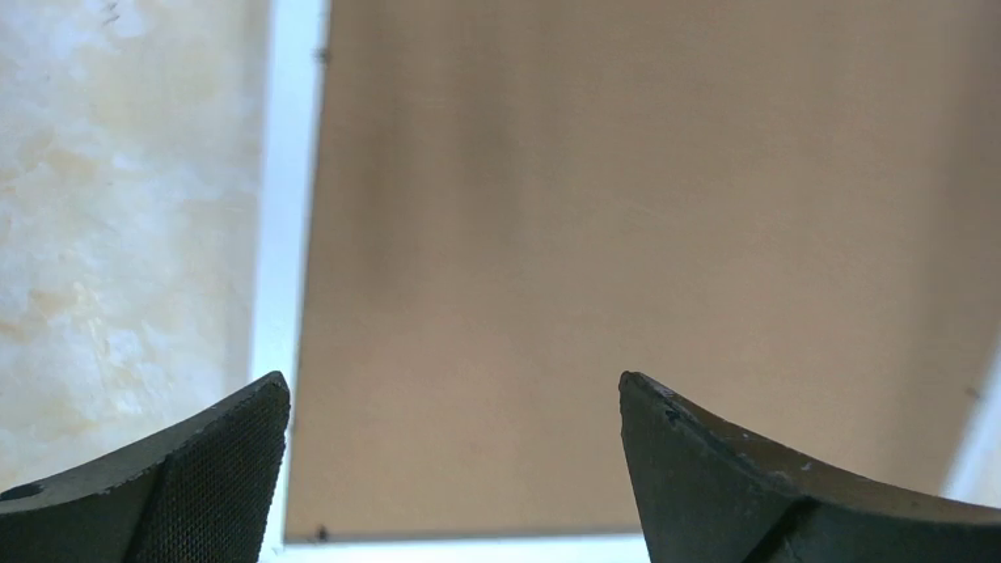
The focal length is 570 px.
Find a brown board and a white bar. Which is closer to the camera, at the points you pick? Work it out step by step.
Brown board: at (663, 189), depth ≈ 26.9 cm
White bar: at (292, 104), depth ≈ 22.6 cm
Compare the depths: 22.6 < 26.9
Closer: white bar
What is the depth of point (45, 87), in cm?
20.6
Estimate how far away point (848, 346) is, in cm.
32.3
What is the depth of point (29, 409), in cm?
23.6
